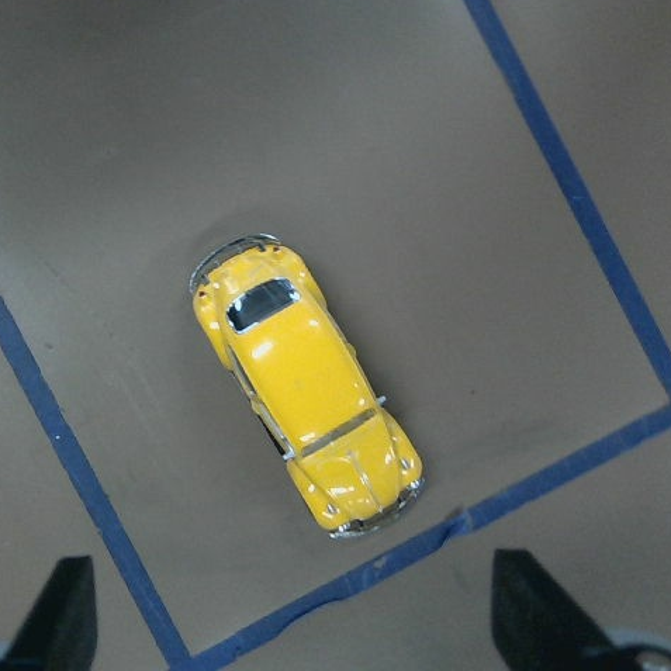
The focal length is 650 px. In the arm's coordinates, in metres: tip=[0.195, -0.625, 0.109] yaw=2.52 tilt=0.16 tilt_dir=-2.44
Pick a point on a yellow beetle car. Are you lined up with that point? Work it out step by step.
Yellow beetle car: at (355, 466)
Going straight down, the gripper lands at: (260, 483)
Error right in the image ≈ 0.035 m
Error up in the image ≈ 0.010 m
Image right, in the arm's axes = (cos(yaw), sin(yaw)) = (cos(2.52), sin(2.52)) = (-0.813, 0.582)
Image up, in the arm's axes = (-sin(yaw), cos(yaw)) = (-0.582, -0.813)
Move = error right × image right + error up × image up = 0.035 × (-0.813, 0.582) + 0.010 × (-0.582, -0.813) = (-0.034, 0.012) m
Target = tip + move = (0.195, -0.625) + (-0.034, 0.012) = (0.161, -0.613) m
Distance to move = √((-0.034)² + 0.012²) = 0.036 m
Lined up (within 0.02 m)? 0.036 ≥ 0.02, so no
